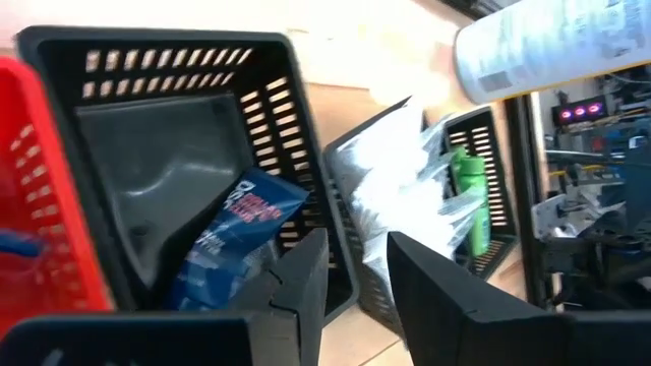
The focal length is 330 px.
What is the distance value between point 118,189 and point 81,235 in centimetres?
6.5

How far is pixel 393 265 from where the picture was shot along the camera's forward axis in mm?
98

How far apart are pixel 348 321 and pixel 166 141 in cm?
18.6

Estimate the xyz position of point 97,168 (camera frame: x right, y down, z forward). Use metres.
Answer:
(-0.113, -0.009, 0.159)

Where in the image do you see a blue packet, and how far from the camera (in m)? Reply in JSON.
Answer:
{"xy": [236, 236], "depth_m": 0.177}

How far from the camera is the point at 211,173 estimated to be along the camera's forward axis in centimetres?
19.6

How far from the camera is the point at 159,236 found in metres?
0.176

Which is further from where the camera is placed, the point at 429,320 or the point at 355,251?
the point at 355,251

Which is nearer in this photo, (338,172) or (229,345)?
(229,345)

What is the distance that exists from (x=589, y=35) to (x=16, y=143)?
1.476 ft

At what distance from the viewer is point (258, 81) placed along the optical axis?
0.192 meters

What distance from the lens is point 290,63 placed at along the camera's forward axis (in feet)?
0.577

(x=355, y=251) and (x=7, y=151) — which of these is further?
(x=355, y=251)

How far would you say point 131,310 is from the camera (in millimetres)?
152

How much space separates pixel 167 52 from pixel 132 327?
0.142m

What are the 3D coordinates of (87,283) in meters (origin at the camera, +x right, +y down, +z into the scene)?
(-0.079, 0.032, 0.107)

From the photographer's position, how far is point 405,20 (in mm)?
352

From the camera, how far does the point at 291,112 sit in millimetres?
186
